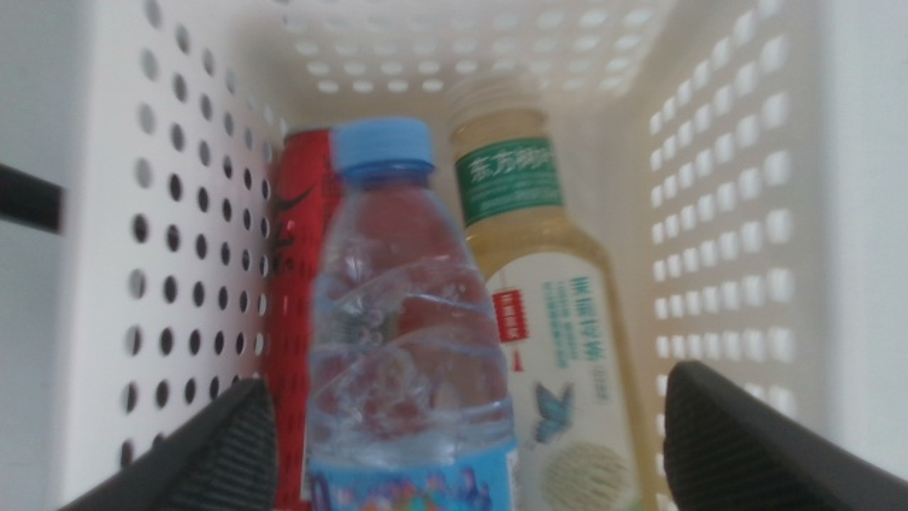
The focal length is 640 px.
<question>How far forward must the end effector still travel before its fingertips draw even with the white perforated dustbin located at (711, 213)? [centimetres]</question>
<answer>Estimated 11.5 cm.</answer>
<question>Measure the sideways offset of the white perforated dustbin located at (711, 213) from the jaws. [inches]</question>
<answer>Something like 3.4 in to the right.</answer>
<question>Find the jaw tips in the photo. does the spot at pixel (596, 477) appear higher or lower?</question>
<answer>In the photo, the spot at pixel (596, 477) appears lower than the jaw tips.</answer>
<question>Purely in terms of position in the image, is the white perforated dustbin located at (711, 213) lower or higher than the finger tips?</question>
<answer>In the image, the white perforated dustbin located at (711, 213) appears higher than the finger tips.</answer>
